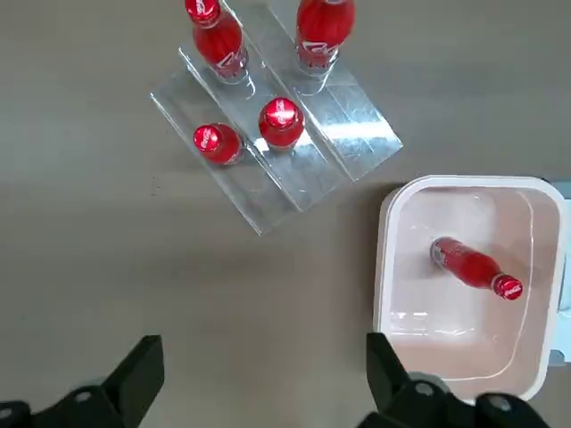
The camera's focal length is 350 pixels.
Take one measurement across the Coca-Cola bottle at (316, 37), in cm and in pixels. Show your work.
Real size ≈ 4.5 cm
Edge pixels: (297, 37), (346, 37)
Size in the image = 346 - 297 = 49 px
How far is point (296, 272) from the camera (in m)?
0.607
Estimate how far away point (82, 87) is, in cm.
56.2
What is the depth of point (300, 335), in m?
0.624
